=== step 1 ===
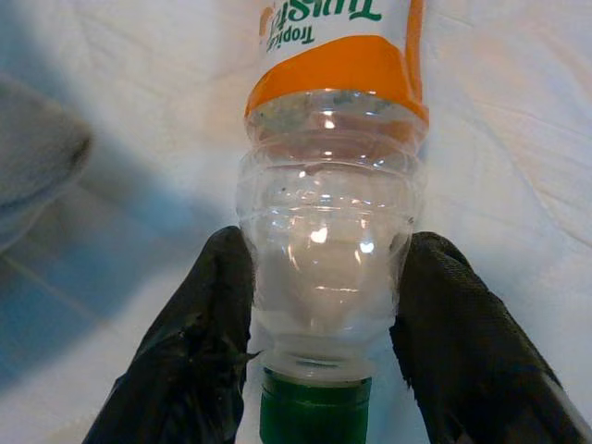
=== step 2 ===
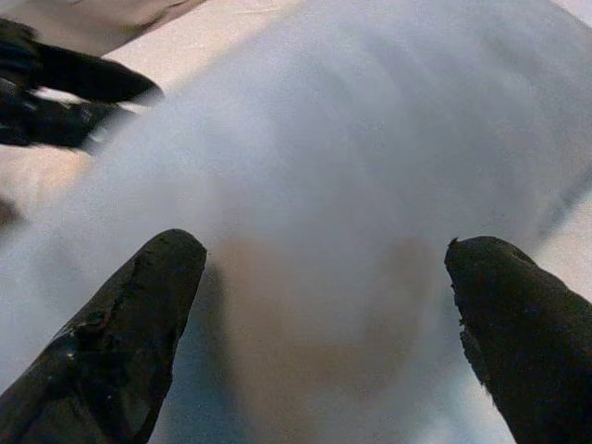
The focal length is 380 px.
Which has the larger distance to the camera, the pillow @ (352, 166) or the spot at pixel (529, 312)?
The pillow @ (352, 166).
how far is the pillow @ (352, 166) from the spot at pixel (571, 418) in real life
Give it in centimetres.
9.2 cm.
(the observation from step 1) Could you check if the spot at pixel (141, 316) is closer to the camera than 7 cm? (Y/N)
N.
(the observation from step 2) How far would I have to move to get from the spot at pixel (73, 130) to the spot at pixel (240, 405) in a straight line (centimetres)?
18.7 cm.
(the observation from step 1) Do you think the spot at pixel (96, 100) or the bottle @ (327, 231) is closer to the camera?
The bottle @ (327, 231).
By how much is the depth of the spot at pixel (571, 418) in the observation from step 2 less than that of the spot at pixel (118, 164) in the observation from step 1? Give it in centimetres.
7.6 cm.
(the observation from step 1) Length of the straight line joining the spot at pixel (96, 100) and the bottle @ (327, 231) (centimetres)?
11.0 cm.
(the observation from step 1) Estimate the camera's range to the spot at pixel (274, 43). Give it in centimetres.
9.7 cm.
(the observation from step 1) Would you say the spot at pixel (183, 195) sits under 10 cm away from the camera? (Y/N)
N.
